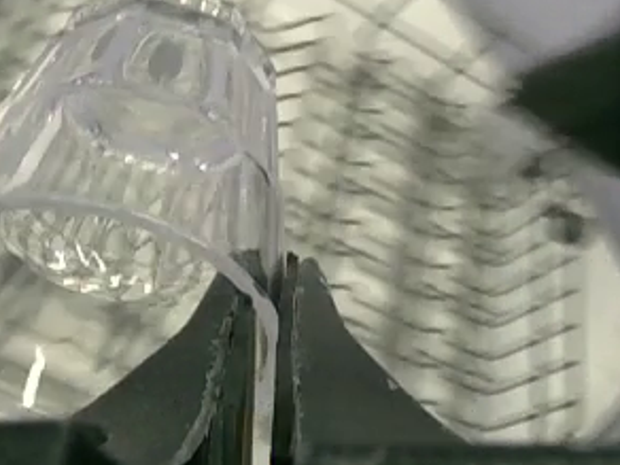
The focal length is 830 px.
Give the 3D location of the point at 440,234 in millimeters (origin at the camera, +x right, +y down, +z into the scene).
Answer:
(107, 1, 681)

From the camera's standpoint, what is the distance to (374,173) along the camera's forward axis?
67.1 centimetres

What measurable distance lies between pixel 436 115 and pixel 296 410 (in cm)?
66.9

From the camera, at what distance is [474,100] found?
0.774 metres

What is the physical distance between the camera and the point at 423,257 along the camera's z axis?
0.661 meters

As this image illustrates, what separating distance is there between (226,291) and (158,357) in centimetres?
3.0

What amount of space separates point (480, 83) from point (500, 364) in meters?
0.281

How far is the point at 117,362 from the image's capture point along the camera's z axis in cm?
49.0

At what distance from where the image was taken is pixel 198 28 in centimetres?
17.1

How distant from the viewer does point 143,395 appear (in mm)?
91

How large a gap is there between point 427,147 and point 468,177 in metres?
0.046

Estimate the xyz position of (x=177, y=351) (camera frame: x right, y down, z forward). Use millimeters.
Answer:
(-17, 15, 107)

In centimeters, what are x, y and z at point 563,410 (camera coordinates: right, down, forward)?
(20.4, 14.2, 67.2)

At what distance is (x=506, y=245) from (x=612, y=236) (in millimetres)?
188

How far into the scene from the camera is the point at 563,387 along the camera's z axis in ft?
2.241

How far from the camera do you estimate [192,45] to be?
0.167m

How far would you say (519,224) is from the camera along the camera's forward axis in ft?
2.414
